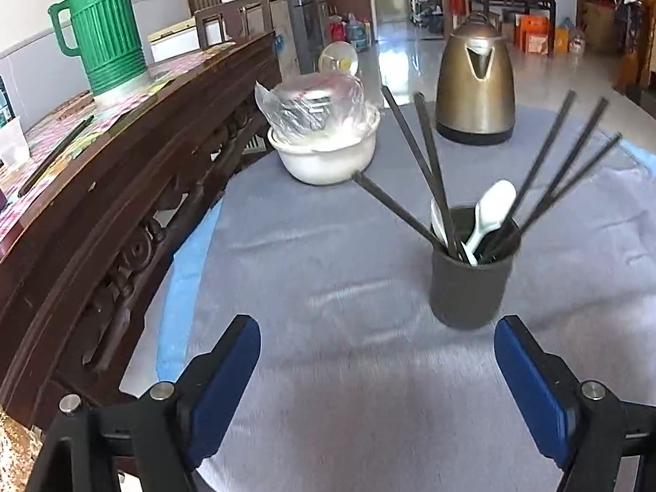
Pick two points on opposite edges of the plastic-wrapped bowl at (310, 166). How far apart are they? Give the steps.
True span ≈ 14.7 cm
Edge pixels: (281, 160), (375, 141)
Span in pixels = √((375 − 281)² + (160 − 141)²) = 96 px
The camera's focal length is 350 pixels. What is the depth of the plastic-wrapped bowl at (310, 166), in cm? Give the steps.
Depth = focal length × true span / span in pixels = 350 × 14.7 / 96 = 53.6 cm
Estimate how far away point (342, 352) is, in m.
0.32
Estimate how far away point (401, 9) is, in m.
4.07
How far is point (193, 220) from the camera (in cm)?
50.1
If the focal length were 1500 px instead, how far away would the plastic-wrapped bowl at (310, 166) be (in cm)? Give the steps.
Depth = focal length × true span / span in pixels = 1500 × 14.7 / 96 = 229.7 cm
